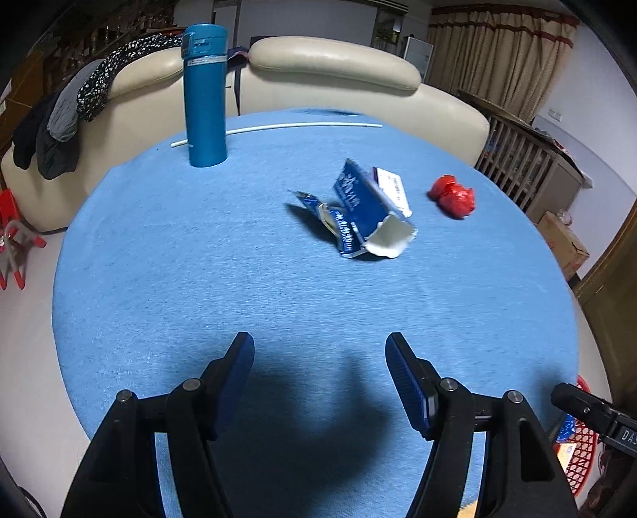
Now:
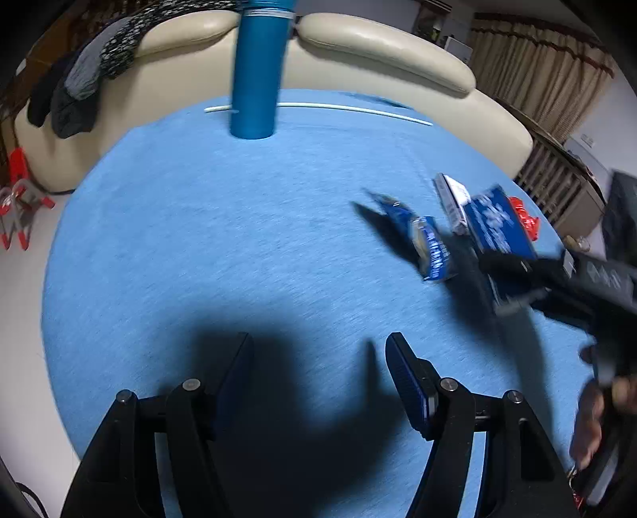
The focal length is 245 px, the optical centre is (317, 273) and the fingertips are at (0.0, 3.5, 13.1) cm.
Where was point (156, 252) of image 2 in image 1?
[137, 259]
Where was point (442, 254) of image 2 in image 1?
[351, 230]
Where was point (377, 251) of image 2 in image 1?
[299, 237]
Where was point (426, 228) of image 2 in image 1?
[334, 210]
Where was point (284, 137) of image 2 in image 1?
[233, 161]
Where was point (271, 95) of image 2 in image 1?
[218, 128]
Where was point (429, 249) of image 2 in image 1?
[338, 227]
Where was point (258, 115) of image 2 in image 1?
[210, 146]
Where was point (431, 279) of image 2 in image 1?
[346, 253]
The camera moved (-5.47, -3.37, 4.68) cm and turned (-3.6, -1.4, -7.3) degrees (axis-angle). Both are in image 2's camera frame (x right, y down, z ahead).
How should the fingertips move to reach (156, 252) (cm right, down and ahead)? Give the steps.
Match in image 1: (137, 259)
Lens distortion: too large to triangulate
Depth ≈ 14.7 cm
Right of the camera ≈ -11.5 cm
Down from the camera ≈ -1.5 cm
From the fingertips = (right, down, depth) - fingertips = (-11.5, -1.5, 14.7) - (0.0, 3.5, 13.1) = (-11.5, -5.0, 1.6) cm
Between the fingers? no
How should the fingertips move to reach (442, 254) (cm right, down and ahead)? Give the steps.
Match in image 1: (351, 230)
Lens distortion: too large to triangulate
Depth ≈ 16.2 cm
Right of the camera ≈ 9.1 cm
Down from the camera ≈ -1.4 cm
From the fingertips = (right, down, depth) - fingertips = (9.1, -1.4, 16.2) - (0.0, 3.5, 13.1) = (9.1, -4.9, 3.1) cm
Between the fingers? no
